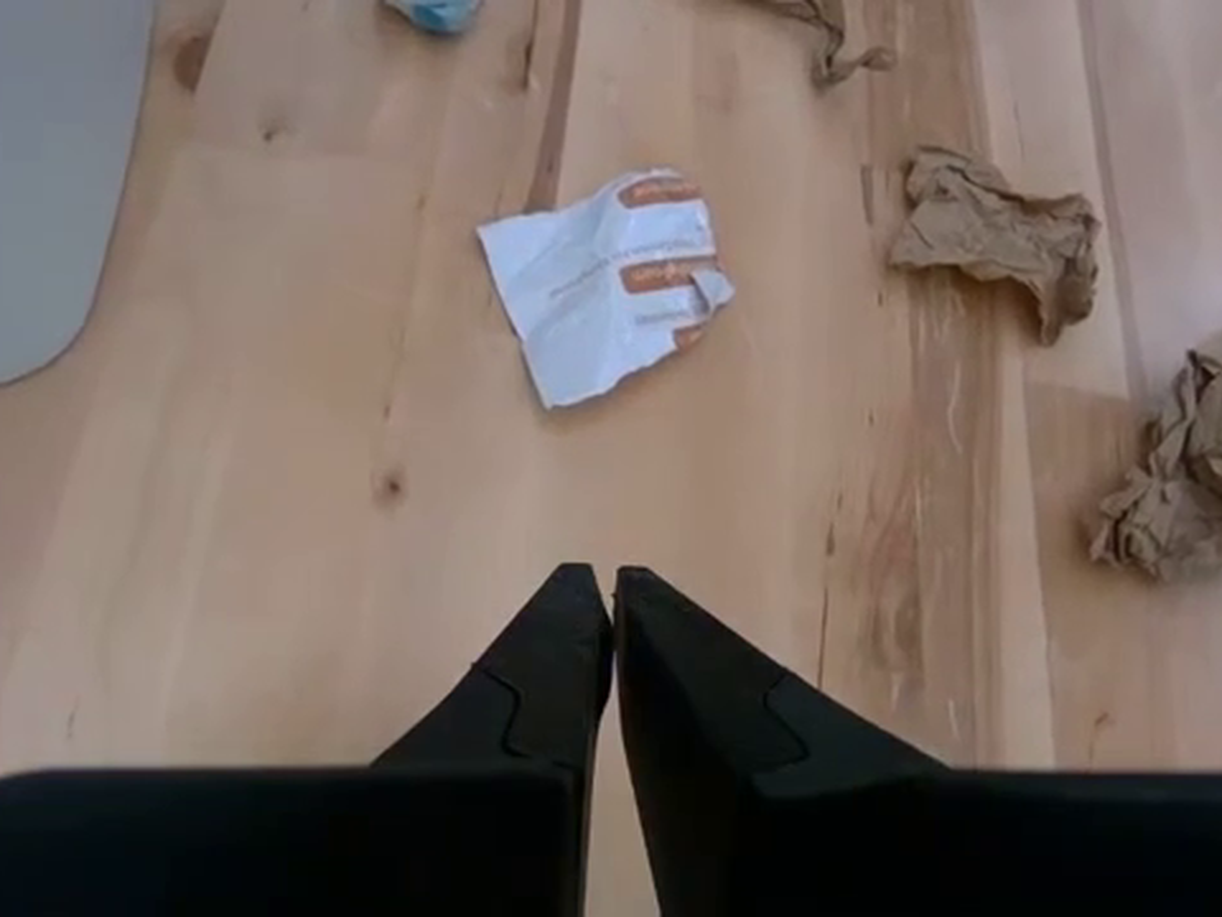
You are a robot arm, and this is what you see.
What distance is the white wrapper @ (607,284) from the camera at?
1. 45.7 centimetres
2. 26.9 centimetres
2. 26.9 centimetres
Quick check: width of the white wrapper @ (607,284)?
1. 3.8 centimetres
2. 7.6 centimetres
2. 7.6 centimetres
